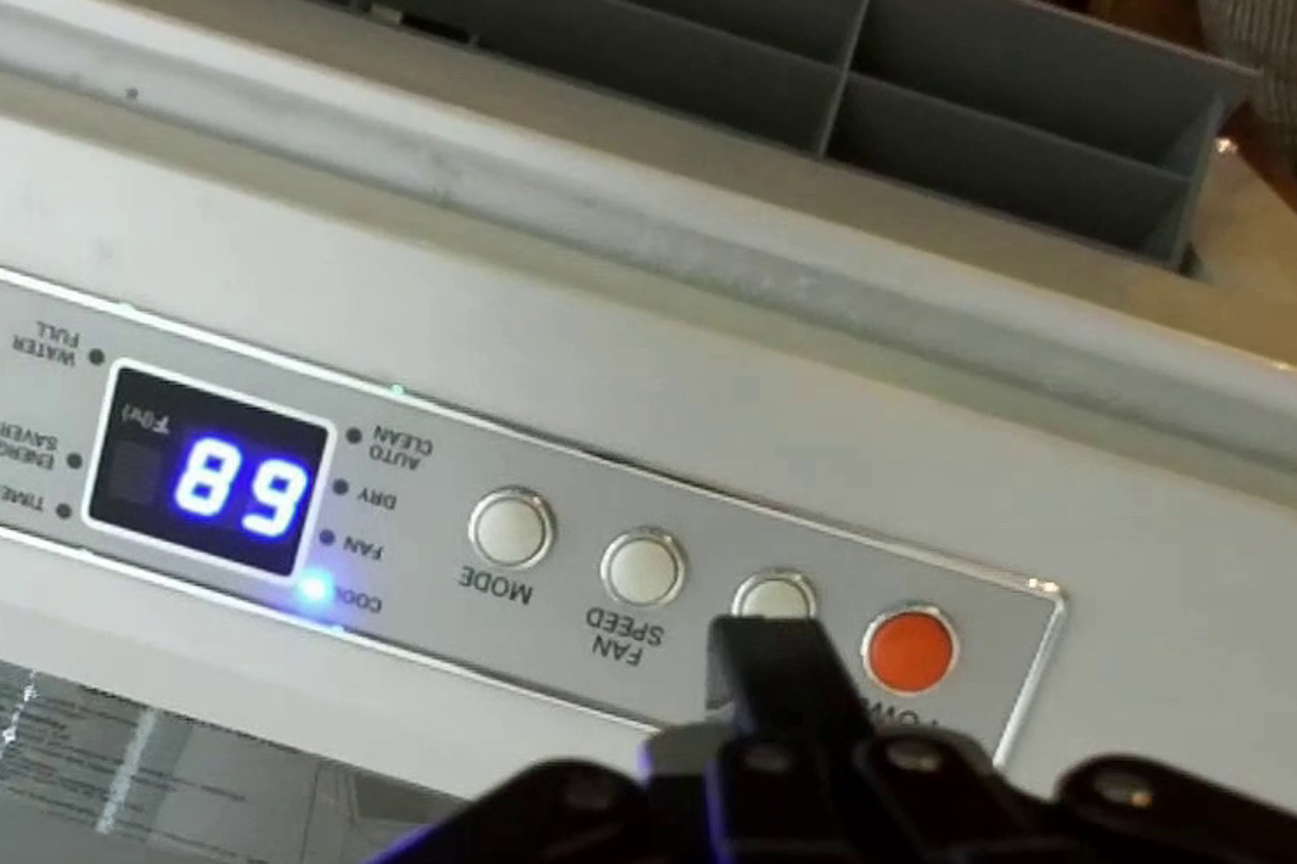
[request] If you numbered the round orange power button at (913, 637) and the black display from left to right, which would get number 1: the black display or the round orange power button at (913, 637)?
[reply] the black display
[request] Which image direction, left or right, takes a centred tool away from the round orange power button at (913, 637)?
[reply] left
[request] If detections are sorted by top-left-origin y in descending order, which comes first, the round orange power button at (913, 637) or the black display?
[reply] the round orange power button
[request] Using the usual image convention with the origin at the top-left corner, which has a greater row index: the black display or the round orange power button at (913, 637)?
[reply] the round orange power button
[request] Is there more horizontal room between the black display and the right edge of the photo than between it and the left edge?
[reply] yes
